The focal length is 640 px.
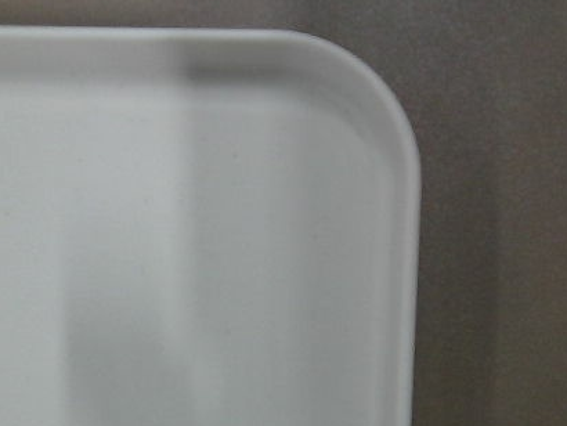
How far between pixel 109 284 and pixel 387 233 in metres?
0.07

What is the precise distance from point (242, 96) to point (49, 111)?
5.0cm

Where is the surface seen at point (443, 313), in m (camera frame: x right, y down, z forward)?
(0.038, 0.024, 0.151)

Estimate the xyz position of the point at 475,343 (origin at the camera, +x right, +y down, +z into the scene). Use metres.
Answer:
(0.046, 0.031, 0.149)

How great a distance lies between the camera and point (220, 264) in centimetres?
15.8

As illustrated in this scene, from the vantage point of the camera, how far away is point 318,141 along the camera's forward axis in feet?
0.52

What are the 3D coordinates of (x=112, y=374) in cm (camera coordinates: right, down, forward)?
(-4.2, 4.0, 15.9)

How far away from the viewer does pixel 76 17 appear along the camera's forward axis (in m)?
0.17

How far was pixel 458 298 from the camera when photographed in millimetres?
151

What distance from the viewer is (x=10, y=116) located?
16.7 cm

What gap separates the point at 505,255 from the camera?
0.15 metres

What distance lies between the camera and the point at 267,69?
0.522 feet

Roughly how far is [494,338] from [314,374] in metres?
0.04

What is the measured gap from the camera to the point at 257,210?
0.16 metres

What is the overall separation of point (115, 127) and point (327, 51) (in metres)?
0.06

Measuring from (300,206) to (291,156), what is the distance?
1.3cm

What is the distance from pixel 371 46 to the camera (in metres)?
0.16

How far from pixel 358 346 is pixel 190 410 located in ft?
0.14
